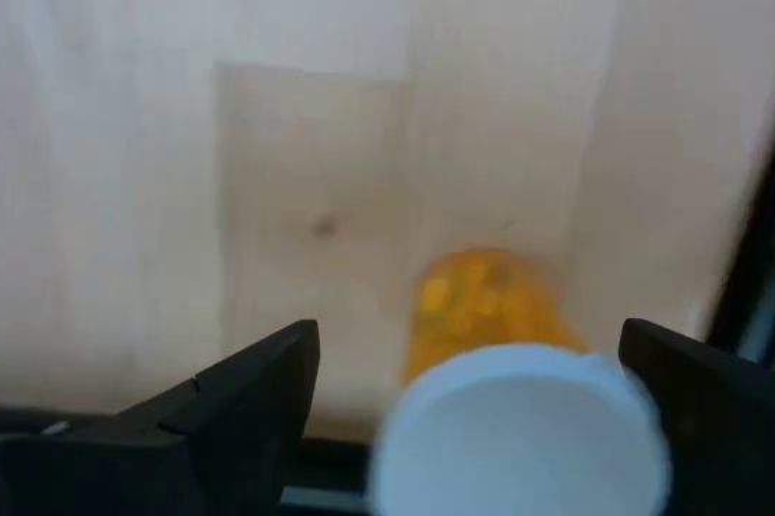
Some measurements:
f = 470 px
The way the orange medicine bottle at (484, 300) must go, vertically in the frame, to land at the white cap at (518, 429) is down.
Against the white cap at (518, 429), in depth from the camera, the orange medicine bottle at (484, 300) is farther.
Answer: to be horizontally centred in the photo, the white cap at (518, 429) moves left.
